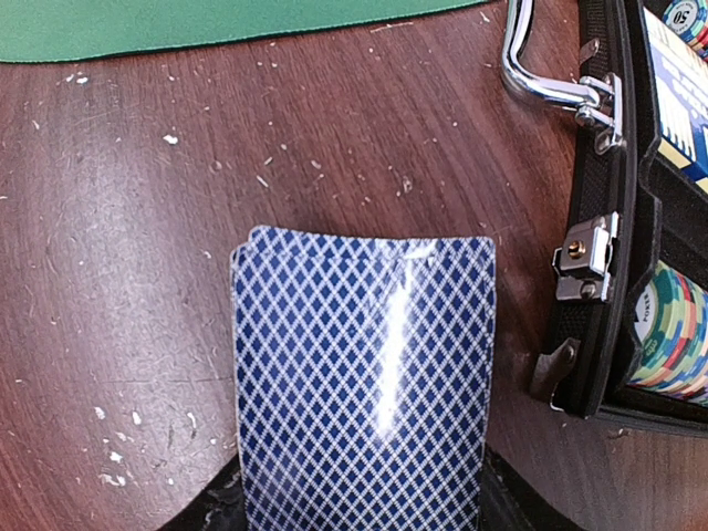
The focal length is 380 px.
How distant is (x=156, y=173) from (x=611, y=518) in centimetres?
22.4

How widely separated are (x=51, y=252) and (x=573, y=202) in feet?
0.59

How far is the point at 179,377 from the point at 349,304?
2.26 inches

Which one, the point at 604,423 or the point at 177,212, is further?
the point at 177,212

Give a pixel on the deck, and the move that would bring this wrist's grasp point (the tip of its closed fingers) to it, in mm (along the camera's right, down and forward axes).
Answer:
(366, 375), offset (0, -30, -13)

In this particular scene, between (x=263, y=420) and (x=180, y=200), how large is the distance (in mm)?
68

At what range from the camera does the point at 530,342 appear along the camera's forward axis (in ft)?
0.38

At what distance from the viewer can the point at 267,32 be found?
0.366 feet

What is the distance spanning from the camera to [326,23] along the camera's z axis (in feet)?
0.38

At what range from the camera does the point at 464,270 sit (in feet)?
0.28

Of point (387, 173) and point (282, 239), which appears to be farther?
point (387, 173)

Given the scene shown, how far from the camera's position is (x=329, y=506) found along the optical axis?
0.240 feet

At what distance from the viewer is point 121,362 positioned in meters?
0.10

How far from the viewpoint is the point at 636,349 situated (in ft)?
0.26

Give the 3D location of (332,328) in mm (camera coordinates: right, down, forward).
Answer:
(-6, 14, 80)

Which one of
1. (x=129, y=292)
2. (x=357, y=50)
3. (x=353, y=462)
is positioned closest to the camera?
(x=353, y=462)

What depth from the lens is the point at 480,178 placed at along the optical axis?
11.9 cm

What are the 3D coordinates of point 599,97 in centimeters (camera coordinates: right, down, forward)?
(8.2, -5.6, 10.2)
